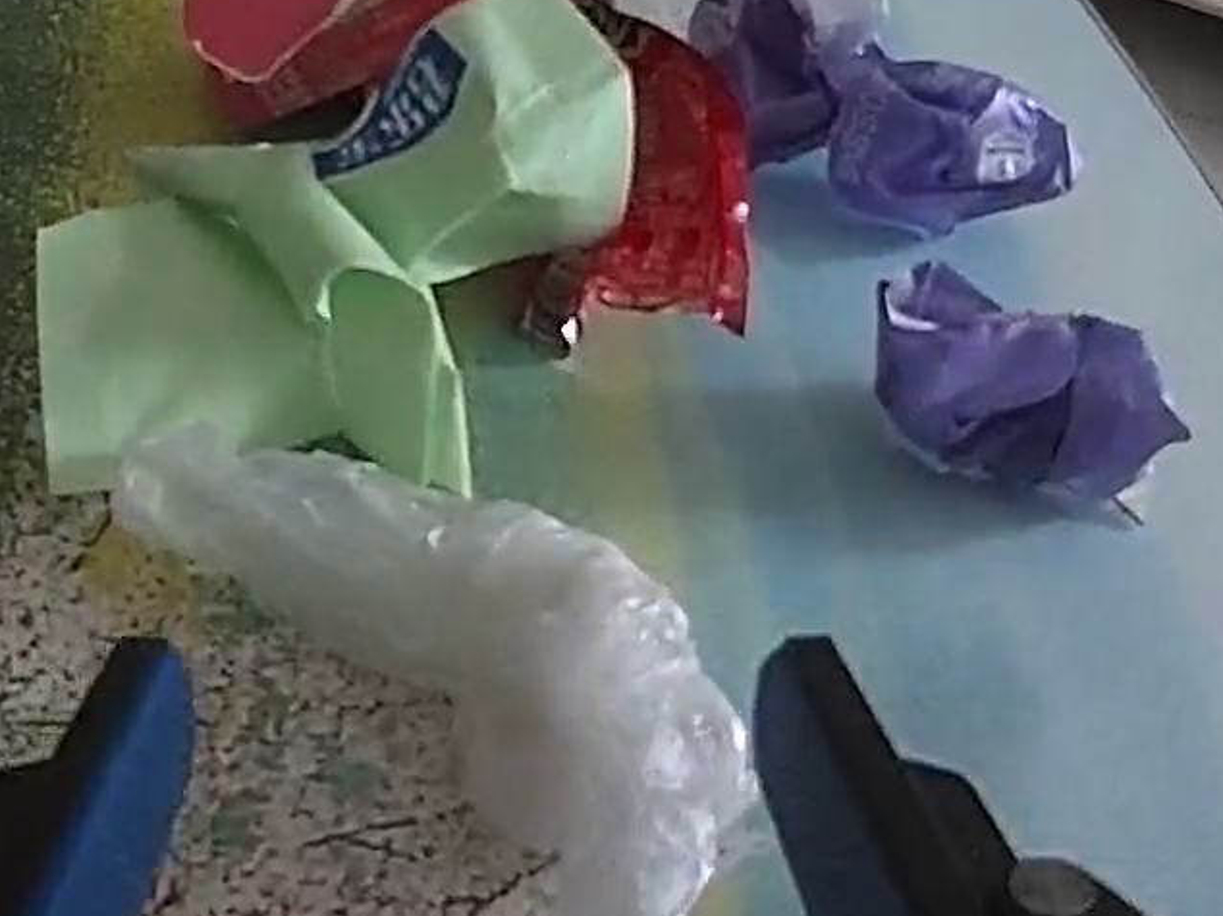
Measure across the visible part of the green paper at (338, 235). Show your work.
Physical span ≈ 9.1 cm
Endpoints: (43, 234), (599, 236)
Span in pixels = √((599 − 43)² + (236 − 234)²) = 556 px
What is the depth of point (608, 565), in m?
0.146
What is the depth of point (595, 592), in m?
0.143
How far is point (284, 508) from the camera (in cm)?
15.4
